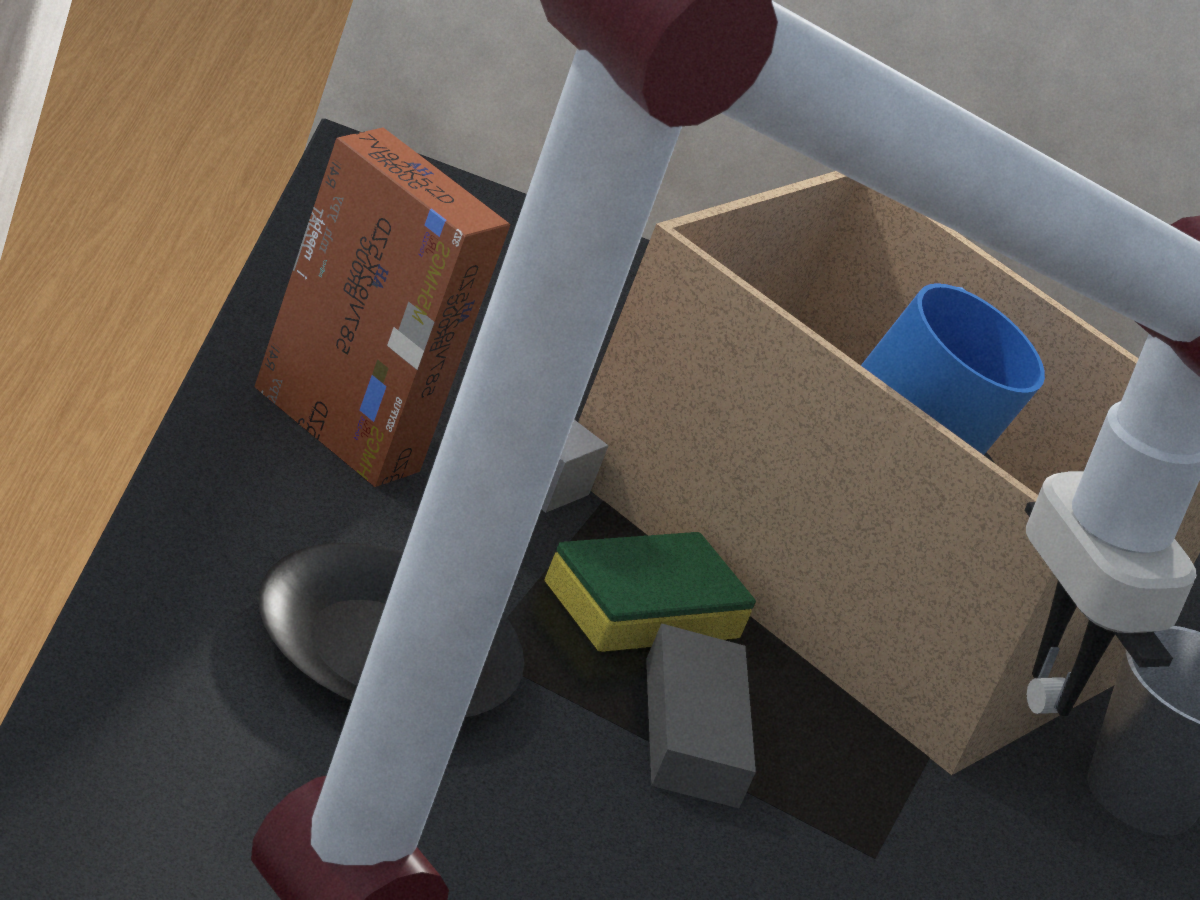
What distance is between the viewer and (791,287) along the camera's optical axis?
6.656 feet

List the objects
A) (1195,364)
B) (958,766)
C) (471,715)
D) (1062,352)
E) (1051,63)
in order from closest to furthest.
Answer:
(1195,364)
(471,715)
(958,766)
(1062,352)
(1051,63)

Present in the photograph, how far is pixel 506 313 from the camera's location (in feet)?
4.103

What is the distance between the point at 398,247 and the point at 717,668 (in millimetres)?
285

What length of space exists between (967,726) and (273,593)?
15.08 inches

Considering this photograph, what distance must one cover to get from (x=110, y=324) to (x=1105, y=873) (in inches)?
69.58

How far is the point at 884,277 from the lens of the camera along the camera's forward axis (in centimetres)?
201.5

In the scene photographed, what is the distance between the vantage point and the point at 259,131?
12.418ft

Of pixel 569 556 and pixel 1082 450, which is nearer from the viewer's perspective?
pixel 569 556

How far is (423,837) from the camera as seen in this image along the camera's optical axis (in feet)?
5.361

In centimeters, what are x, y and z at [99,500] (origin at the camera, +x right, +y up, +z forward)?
(-46.2, -4.7, 310.1)

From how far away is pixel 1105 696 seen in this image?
194.3 cm

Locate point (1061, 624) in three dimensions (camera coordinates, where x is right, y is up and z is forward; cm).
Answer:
(23.2, -8.8, 168.8)

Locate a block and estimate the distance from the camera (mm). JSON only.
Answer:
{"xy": [699, 716], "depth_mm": 1748}

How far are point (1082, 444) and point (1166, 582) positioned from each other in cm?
35.0

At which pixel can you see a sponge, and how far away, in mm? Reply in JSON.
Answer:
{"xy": [648, 589], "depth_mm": 1825}

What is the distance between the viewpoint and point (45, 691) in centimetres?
163.1

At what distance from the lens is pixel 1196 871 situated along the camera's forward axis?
1827mm

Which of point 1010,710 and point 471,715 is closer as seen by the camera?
point 471,715
